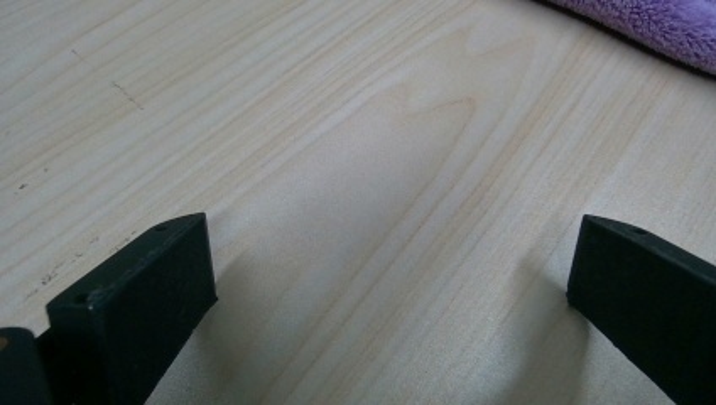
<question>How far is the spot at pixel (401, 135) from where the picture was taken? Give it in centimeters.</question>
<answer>12.0 cm</answer>
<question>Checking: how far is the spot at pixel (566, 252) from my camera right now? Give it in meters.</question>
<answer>0.102 m</answer>
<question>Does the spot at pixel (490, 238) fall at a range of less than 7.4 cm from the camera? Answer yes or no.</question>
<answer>No</answer>
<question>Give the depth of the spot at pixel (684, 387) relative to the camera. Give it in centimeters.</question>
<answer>6.1 cm</answer>
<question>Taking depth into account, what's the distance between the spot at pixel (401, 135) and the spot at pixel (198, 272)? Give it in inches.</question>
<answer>2.9 in</answer>
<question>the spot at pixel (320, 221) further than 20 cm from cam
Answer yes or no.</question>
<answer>No</answer>
